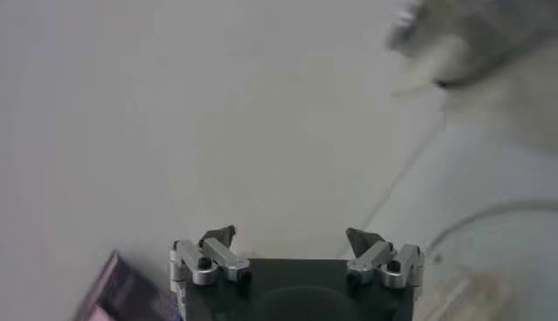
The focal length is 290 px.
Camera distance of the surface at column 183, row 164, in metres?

I'd say 0.676 m.

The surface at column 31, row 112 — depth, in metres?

It's 0.691 m away.

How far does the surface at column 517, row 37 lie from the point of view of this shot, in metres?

Maybe 0.211 m.

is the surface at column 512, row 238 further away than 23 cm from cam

yes

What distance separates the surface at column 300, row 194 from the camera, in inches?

Its depth is about 25.9 in.

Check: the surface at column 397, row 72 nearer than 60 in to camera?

yes

